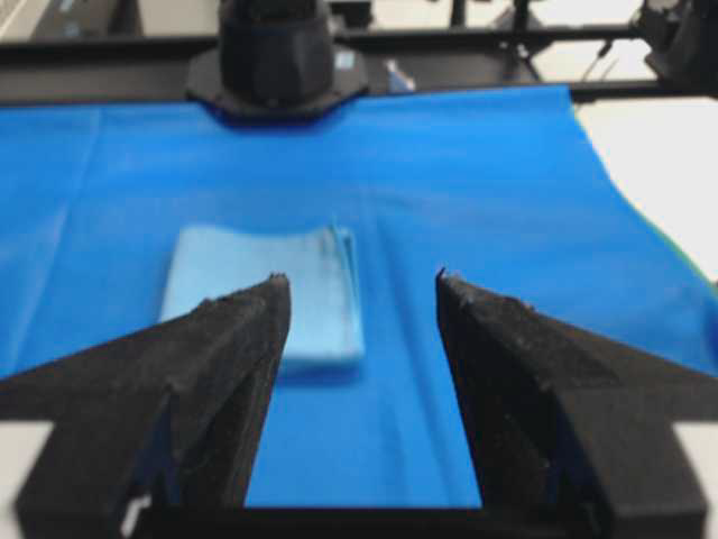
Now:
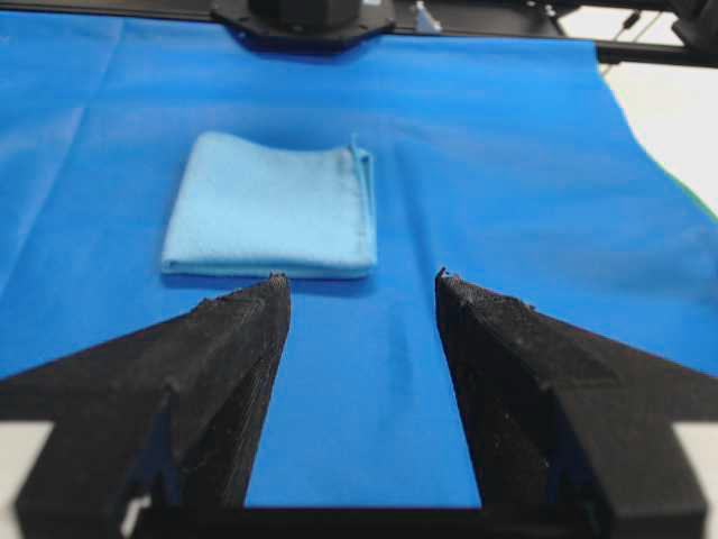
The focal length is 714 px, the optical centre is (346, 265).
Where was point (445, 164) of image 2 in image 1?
[427, 233]
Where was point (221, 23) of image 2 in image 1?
[197, 102]
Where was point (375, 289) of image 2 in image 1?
[365, 378]
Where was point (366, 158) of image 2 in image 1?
[348, 240]
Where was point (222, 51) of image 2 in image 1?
[200, 132]
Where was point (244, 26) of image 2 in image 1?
[219, 104]
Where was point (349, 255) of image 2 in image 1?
[336, 345]
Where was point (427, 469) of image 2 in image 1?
out of view
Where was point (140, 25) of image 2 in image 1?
[117, 112]
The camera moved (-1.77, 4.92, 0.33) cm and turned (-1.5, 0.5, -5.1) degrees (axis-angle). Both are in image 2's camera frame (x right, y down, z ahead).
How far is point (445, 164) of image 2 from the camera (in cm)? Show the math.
Match in image 1: (427, 233)
Lens distortion: small
Without the rotation = (427, 233) rotated by (1.5, -0.5, 5.1) degrees = (424, 221)
Disparity in y = 221 - 164 = 57 px
Pixels from centre = 221 - 265 = -44 px
Depth = (focal length * move down - pixels from centre * move ahead) / disparity = (714 * 4.92 - (-44) * 0.33) / 57 = (3512.88 - (-14.52)) / 57 = 3527.4 / 57 = 61.9 cm
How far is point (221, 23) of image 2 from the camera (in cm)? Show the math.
Match in image 1: (197, 102)
Lens distortion: small
Without the rotation = (197, 102) rotated by (1.5, -0.5, 5.1) degrees = (206, 69)
Disparity in y = 69 - 23 = 46 px
Pixels from centre = 69 - 265 = -196 px
Depth = (focal length * move down - pixels from centre * move ahead) / disparity = (714 * 4.92 - (-196) * 0.33) / 46 = (3512.88 - (-64.68)) / 46 = 3577.56 / 46 = 77.8 cm
